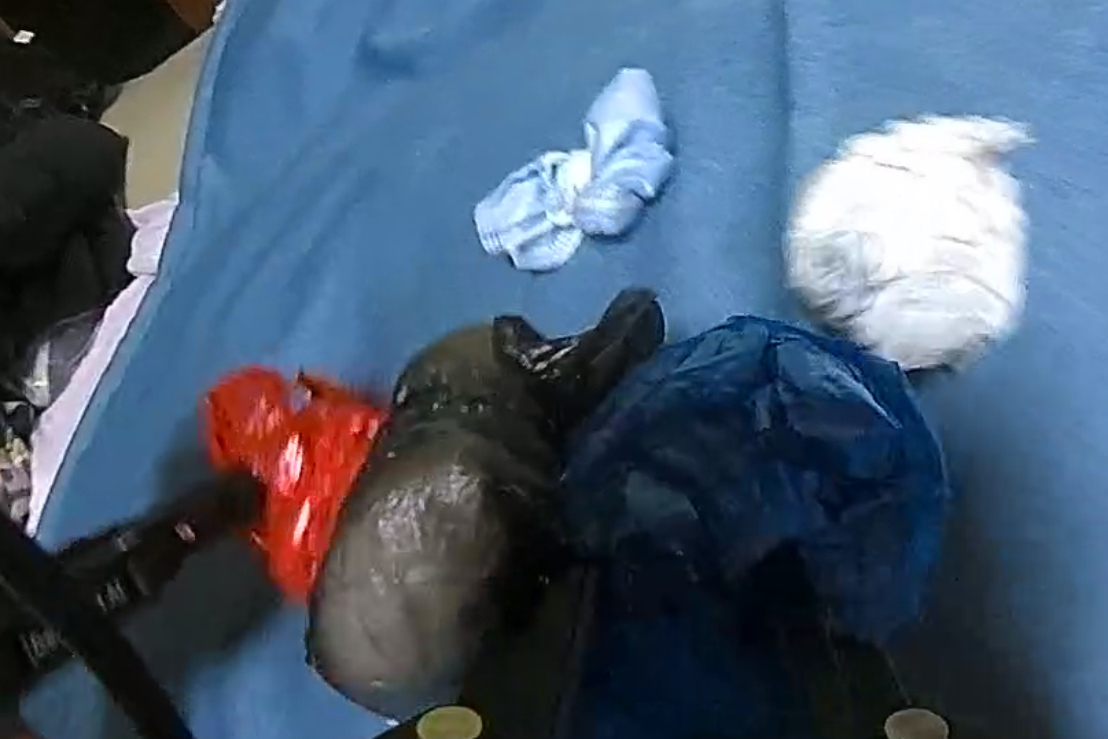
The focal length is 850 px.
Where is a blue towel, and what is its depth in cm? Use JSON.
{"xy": [569, 197], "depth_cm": 28.0}
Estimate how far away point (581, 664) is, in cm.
8.9
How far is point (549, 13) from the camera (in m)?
0.440
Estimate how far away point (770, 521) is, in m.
0.111
